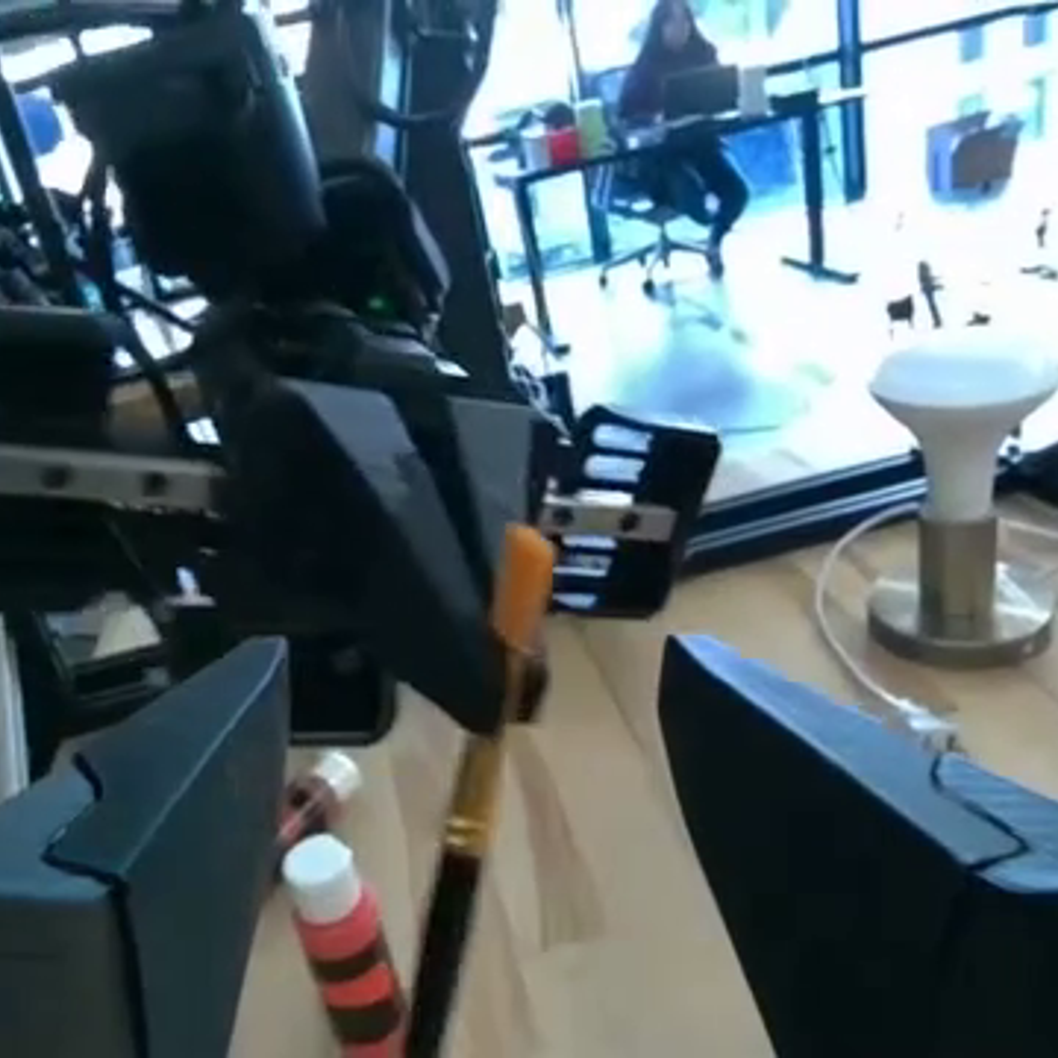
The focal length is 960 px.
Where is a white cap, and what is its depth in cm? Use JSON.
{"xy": [315, 865], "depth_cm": 37.2}
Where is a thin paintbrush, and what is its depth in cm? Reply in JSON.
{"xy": [524, 577], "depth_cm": 15.8}
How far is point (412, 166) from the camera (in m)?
0.548
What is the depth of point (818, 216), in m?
4.462
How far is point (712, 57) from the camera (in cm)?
411.9
